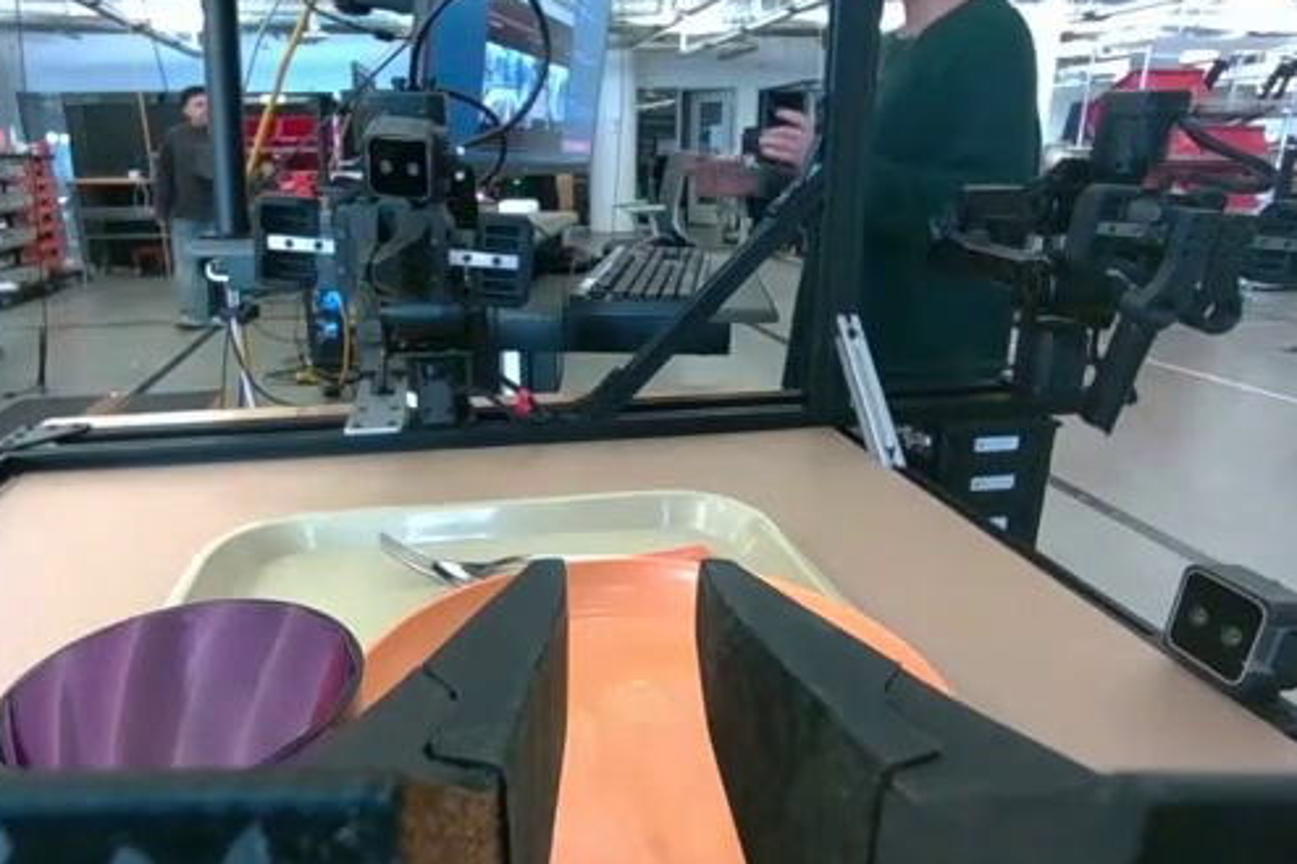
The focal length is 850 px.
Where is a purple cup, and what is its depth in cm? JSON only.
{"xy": [208, 686], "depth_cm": 24.4}
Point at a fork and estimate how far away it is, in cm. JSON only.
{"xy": [418, 560], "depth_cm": 52.8}
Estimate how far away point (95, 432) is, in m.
0.763
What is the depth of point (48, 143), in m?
4.409
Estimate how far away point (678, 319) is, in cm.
74.6
